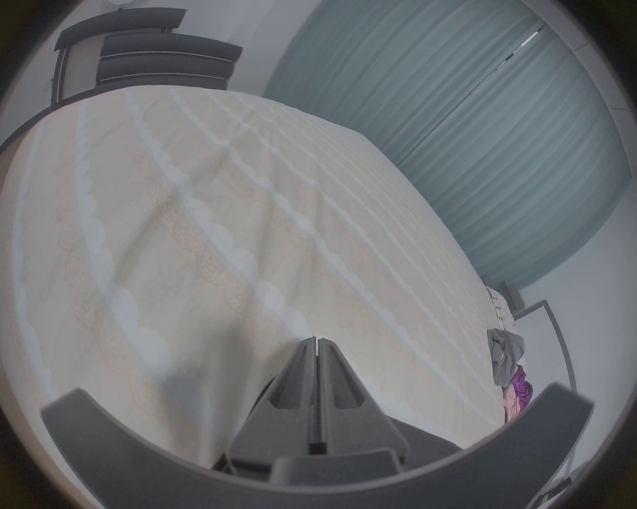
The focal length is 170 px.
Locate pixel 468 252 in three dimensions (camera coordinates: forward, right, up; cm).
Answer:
(124.1, 135.8, 2.2)

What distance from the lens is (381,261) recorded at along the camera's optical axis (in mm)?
222

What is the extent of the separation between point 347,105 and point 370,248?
1.610 meters

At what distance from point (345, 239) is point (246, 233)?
113mm

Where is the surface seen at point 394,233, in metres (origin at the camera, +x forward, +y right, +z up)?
(0.303, 0.144, 0.040)

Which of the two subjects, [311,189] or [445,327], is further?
[445,327]

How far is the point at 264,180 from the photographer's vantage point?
0.578ft

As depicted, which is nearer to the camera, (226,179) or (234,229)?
(234,229)

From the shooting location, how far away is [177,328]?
73 mm

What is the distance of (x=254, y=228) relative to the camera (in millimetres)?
136

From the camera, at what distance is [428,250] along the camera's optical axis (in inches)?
15.22

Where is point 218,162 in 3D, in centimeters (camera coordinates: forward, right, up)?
(15.1, -10.3, 9.6)

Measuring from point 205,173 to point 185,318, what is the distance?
12.9 centimetres

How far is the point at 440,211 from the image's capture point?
4.027ft

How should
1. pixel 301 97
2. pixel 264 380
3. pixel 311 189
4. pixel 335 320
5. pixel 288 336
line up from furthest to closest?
pixel 301 97 > pixel 311 189 > pixel 335 320 > pixel 288 336 > pixel 264 380

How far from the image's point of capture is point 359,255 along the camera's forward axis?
0.660 ft

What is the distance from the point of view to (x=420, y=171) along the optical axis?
1.168m

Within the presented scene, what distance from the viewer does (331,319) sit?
134 mm

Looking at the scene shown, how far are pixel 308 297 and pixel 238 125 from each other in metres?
0.272

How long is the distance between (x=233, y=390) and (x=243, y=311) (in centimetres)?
4.7

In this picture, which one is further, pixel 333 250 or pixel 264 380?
pixel 333 250

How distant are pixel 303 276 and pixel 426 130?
1542 millimetres

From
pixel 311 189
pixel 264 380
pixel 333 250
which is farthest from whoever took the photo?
pixel 311 189
